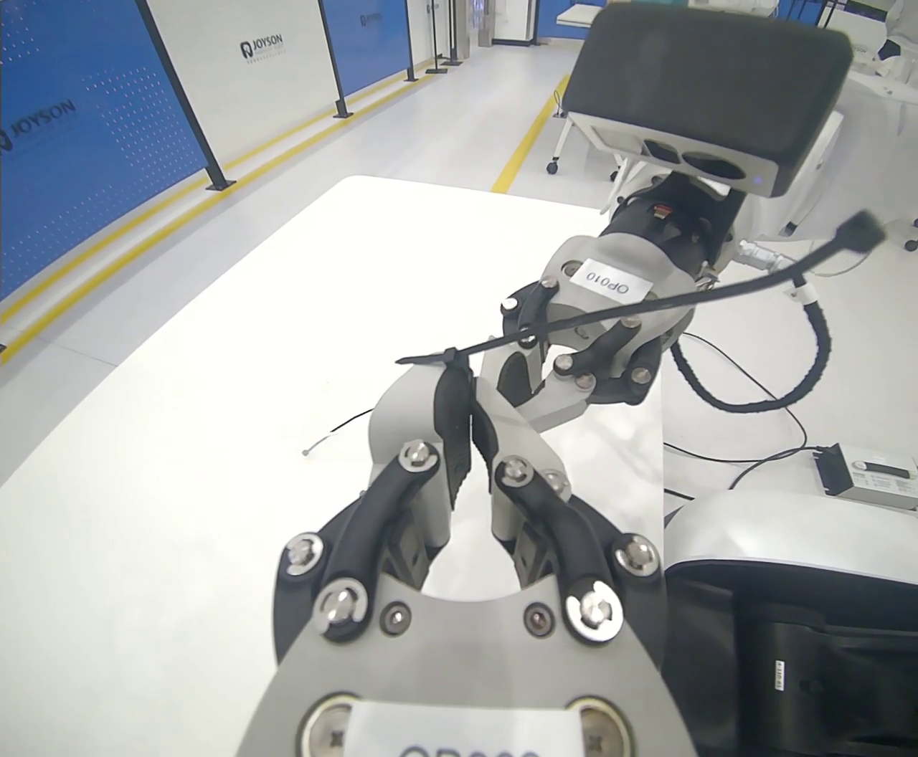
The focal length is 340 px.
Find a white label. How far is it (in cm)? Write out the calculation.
Location: (597, 277)
Endpoints: (579, 268), (644, 296)
Size in pixels = √((644 - 579)² + (296 - 268)²) = 71 px
Physical size ≈ 3.3 cm
Depth = focal length × physical size / size in pixels = 340 × 3.3 / 71 = 15.8 cm
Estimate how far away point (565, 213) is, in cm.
57.7
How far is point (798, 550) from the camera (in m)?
0.476
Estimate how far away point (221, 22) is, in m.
1.751
